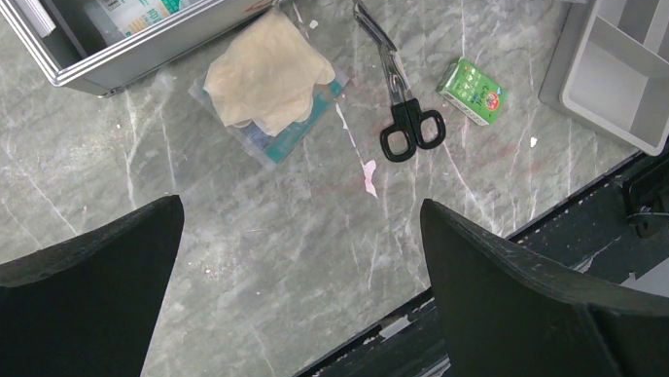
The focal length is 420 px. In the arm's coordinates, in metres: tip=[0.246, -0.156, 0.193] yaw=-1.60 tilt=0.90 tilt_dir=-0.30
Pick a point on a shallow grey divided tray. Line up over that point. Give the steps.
Shallow grey divided tray: pixel (631, 35)
Where the gripper would land: (234, 173)
Offset right in the picture ≈ 0.390 m
Offset up in the picture ≈ 0.135 m
Picture right, in the arm's axes = (cos(yaw), sin(yaw)) = (cos(-1.60), sin(-1.60)) = (-0.029, -1.000)
Picture up, in the arm's axes = (-sin(yaw), cos(yaw)) = (1.000, -0.029)
Move = offset right × picture right + offset up × picture up = 0.390 × (-0.029, -1.000) + 0.135 × (1.000, -0.029) = (0.124, -0.394) m
Goal = tip + move = (0.246, -0.156) + (0.124, -0.394) = (0.370, -0.550) m
Length of the move = √(0.124² + (-0.394)²) = 0.413 m
Lined up before the move (within 0.02 m)? 0.413 ≥ 0.02, so no
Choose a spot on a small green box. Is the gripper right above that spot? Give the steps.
Small green box: pixel (474, 93)
Where the gripper would land: (234, 173)
Offset right in the picture ≈ 0.199 m
Offset up in the picture ≈ 0.069 m
Picture right, in the arm's axes = (cos(yaw), sin(yaw)) = (cos(-1.60), sin(-1.60)) = (-0.029, -1.000)
Picture up, in the arm's axes = (-sin(yaw), cos(yaw)) = (1.000, -0.029)
Move = offset right × picture right + offset up × picture up = 0.199 × (-0.029, -1.000) + 0.069 × (1.000, -0.029) = (0.063, -0.201) m
Goal = tip + move = (0.246, -0.156) + (0.063, -0.201) = (0.309, -0.357) m
Length of the move = √(0.063² + (-0.201)²) = 0.211 m
Lined up (within 0.02 m)? 0.211 ≥ 0.02, so no
